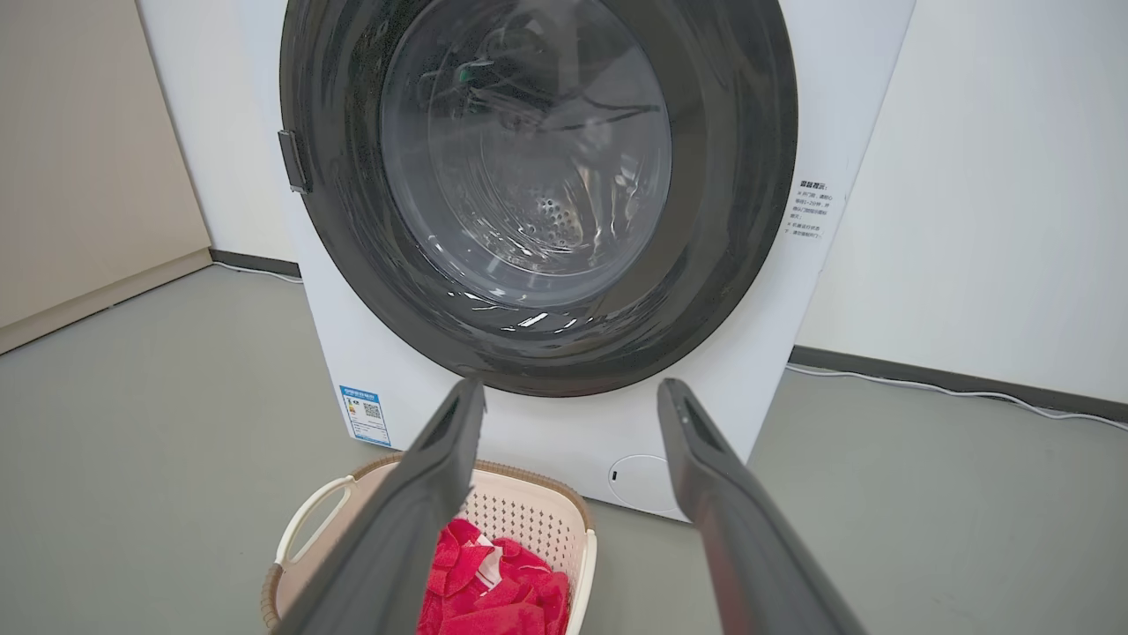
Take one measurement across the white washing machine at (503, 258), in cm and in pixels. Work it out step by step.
Real size ≈ 56.2 cm
Opposite edges: (300, 258), (824, 258)
Size in the image = 824 - 300 = 524 px
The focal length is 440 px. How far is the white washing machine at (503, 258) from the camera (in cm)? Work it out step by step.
Depth = focal length · real size / size in the image = 440 · 56.2 / 524 = 47.2 cm
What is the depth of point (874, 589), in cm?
47.2
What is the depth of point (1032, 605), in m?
0.443
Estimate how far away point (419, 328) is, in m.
0.484
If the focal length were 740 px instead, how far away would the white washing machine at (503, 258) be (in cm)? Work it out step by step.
Depth = focal length · real size / size in the image = 740 · 56.2 / 524 = 79.4 cm
